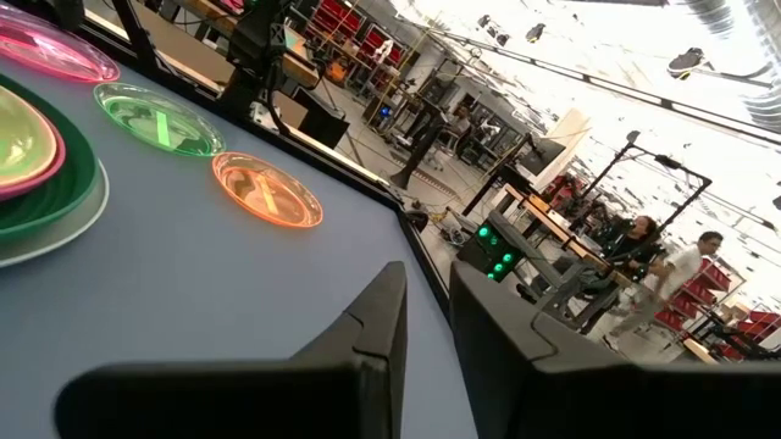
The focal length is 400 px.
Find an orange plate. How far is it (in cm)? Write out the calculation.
Location: (264, 189)
Edge pixels: (212, 160), (320, 222)
Apparent size = sqrt((320 - 212)^2 + (222 - 160)^2) = 125 px
True size: about 17.0 cm
Depth = focal length * true size / apparent size = 400 * 17.0 / 125 = 54.4 cm
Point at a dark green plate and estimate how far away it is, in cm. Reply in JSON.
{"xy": [31, 211], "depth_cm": 26.6}
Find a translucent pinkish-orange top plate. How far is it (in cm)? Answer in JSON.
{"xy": [44, 48], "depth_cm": 49.8}
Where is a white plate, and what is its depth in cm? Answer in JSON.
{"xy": [26, 249], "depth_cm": 25.2}
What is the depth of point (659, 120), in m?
4.254
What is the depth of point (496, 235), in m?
3.472
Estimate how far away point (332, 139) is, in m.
2.767
